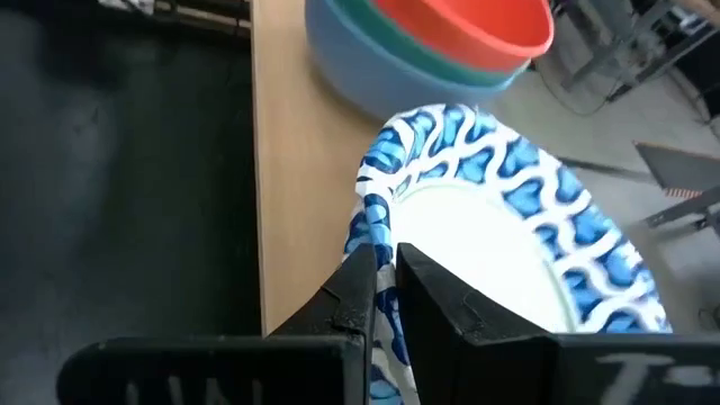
farther from camera: point (70, 204) than the shelf seen at (298, 203)? Reply YES or NO. YES
Length of the straight line joining point (70, 204) and the blue-patterned white bowl seen at (506, 237)? 313mm
If you stretched a string from the shelf seen at (298, 203) straight to point (357, 330), how long would it be? 139mm
I'd like to know which is nearer the camera: the blue-patterned white bowl seen at (506, 237) or point (62, 163). the blue-patterned white bowl seen at (506, 237)
Quick one: depth of point (357, 330)? 61mm
Point (375, 100) and point (689, 224): which is further from the camera? point (689, 224)
Is the camera more than 130mm away from point (266, 235)? Reply YES or NO. YES
